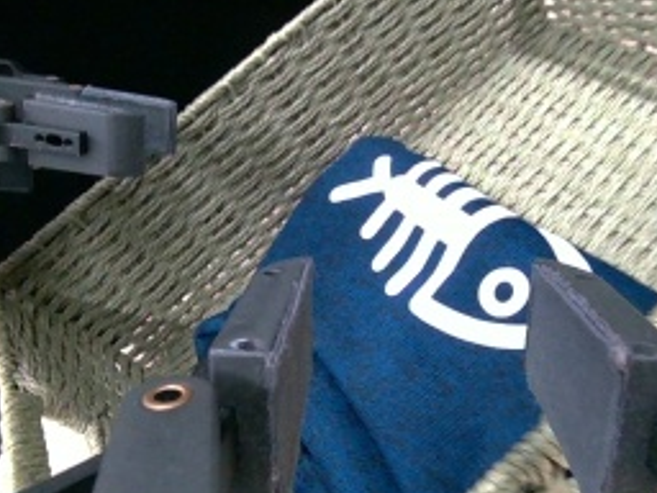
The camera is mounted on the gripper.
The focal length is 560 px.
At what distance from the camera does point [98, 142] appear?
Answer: From the look of it, point [98, 142] is 208 mm from the camera.
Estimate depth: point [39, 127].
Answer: Relative to the camera, point [39, 127] sits at a depth of 204 mm.
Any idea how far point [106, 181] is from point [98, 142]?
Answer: In the real scene, point [106, 181] and point [98, 142] are separated by 102 mm, point to point.
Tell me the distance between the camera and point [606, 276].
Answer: Point [606, 276] lies at roughly 211 mm from the camera.
